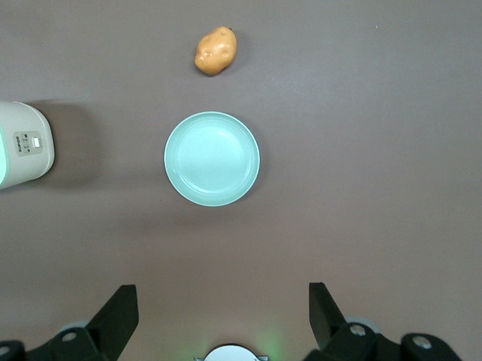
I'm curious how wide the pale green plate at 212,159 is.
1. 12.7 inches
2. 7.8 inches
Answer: 2
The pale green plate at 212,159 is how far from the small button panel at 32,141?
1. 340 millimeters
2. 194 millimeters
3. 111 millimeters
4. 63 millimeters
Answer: 1
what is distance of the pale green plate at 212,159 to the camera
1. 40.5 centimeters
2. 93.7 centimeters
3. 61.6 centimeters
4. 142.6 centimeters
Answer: 3
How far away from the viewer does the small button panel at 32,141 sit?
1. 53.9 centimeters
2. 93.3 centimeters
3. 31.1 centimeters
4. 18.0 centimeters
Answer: 1
